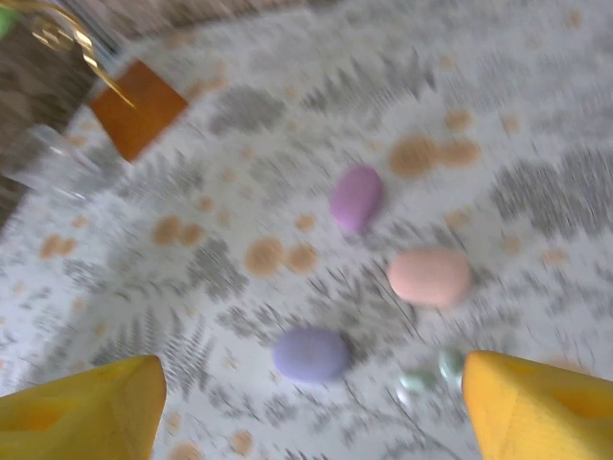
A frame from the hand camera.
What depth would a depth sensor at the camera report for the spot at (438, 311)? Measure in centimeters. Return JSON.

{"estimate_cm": 28.5}

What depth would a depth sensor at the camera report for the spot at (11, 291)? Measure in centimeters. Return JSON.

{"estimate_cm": 51.6}

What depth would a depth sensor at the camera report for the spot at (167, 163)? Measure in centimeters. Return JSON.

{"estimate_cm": 50.5}

